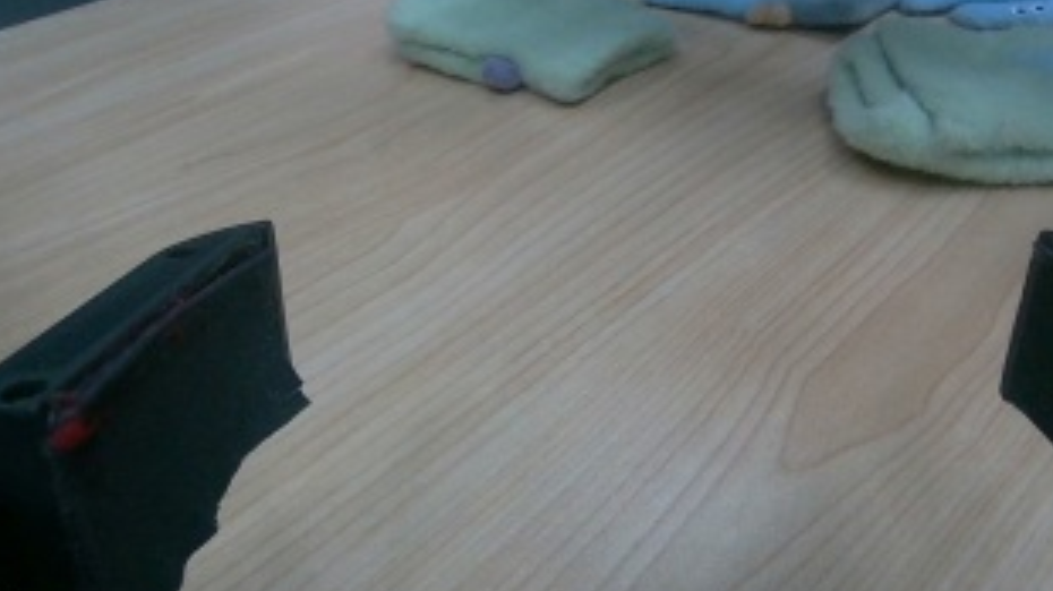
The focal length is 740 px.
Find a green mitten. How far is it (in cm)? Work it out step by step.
Position in the image: (511, 28)
Opposite edges: (393, 8), (668, 54)
Apparent size = √((668 − 393)² + (54 − 8)²) = 279 px
Physical size ≈ 11.6 cm
Distance from the camera = focal length × physical size ÷ apparent size = 740 × 11.6 ÷ 279 = 30.8 cm
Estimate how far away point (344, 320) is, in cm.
19.1
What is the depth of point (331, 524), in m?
0.144
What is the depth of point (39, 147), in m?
0.289
